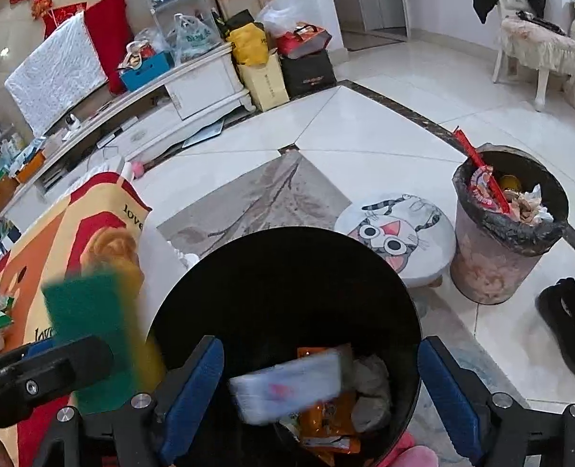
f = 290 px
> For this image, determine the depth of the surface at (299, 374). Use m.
It's roughly 0.250 metres from the lens.
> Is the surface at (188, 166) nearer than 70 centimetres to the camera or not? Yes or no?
no
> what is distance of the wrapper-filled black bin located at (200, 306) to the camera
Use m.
Its depth is about 0.245 metres.
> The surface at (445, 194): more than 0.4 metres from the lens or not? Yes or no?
yes
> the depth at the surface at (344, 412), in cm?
Somewhere near 27.3 centimetres.
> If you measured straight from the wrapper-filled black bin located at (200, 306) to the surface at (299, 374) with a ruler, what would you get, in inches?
My estimate is 4.3 inches.
